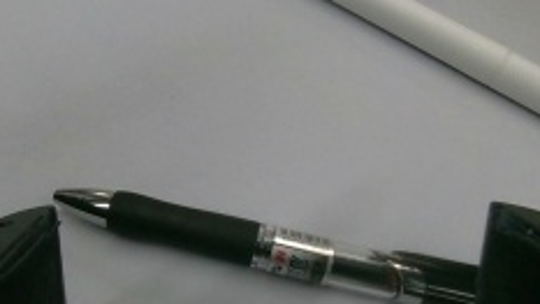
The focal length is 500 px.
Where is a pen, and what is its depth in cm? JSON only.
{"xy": [406, 277], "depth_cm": 12.5}
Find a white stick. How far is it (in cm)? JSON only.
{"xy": [420, 26], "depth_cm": 16.9}
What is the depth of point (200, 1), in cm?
17.8
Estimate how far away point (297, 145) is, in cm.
15.1
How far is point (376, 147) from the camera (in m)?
0.153
